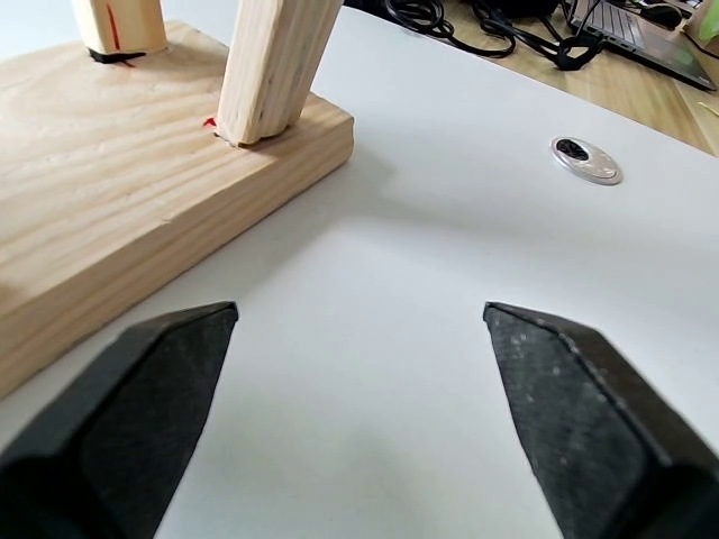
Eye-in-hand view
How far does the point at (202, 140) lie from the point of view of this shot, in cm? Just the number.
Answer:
15.1
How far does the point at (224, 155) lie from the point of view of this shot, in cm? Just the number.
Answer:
14.9
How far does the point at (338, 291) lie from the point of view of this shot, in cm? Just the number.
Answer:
15.4
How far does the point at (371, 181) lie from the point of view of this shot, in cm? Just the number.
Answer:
20.2
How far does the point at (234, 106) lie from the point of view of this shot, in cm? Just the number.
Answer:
14.8
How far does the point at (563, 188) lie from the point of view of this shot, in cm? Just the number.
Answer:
24.0
